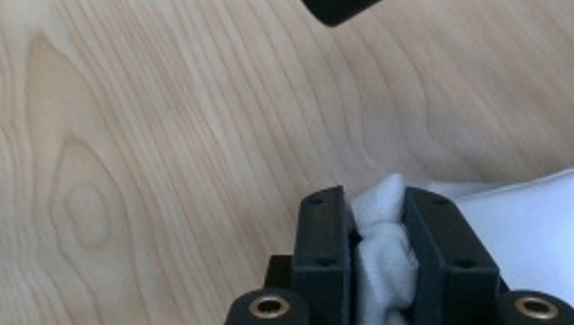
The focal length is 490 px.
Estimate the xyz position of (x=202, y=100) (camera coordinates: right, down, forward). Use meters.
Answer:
(-0.031, -0.023, 0.188)

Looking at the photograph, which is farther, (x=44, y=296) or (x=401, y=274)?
(x=44, y=296)

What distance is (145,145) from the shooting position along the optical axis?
0.577ft

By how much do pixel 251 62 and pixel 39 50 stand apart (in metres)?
0.083

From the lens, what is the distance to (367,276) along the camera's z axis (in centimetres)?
9.0

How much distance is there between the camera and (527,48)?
8.05 inches

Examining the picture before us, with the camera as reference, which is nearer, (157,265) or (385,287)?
(385,287)

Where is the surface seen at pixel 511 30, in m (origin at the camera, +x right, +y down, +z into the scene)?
(0.099, -0.058, 0.211)

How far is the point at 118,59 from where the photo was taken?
0.655ft

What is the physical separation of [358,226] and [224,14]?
142 millimetres

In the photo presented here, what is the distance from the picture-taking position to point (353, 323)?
0.089 metres

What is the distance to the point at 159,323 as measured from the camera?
14.0cm

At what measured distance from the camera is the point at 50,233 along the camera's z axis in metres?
0.156

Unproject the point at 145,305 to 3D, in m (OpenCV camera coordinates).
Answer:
(-0.040, 0.042, 0.143)

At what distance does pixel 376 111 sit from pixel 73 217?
0.110 m

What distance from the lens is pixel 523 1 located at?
0.222m

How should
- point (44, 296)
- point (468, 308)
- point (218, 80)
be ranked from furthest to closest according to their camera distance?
point (218, 80)
point (44, 296)
point (468, 308)

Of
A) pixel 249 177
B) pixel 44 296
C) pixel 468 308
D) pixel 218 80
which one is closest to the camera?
pixel 468 308

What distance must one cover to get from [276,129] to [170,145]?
3.8 centimetres

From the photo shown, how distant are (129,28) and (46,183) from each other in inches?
3.02

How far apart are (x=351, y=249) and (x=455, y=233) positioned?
0.070 feet

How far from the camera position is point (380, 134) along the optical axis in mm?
178

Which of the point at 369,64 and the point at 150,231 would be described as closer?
the point at 150,231
